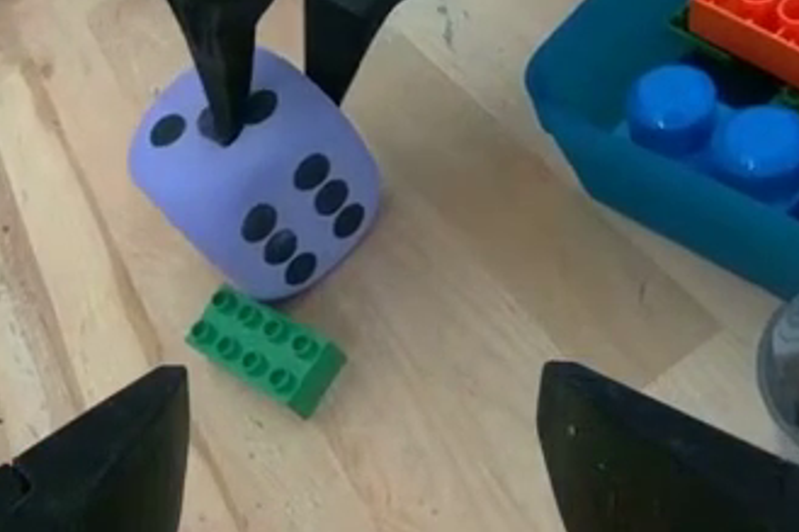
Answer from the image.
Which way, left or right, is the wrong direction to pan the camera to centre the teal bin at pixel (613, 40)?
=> left
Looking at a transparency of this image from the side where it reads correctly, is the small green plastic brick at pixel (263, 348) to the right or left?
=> left
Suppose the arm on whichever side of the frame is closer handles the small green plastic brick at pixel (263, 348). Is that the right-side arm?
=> no
